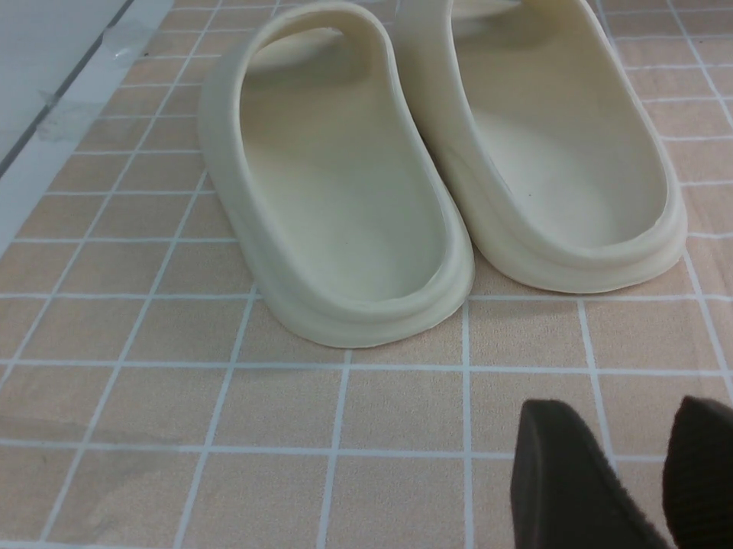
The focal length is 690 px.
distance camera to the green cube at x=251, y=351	no green cube in this image
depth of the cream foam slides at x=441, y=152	33.9 cm
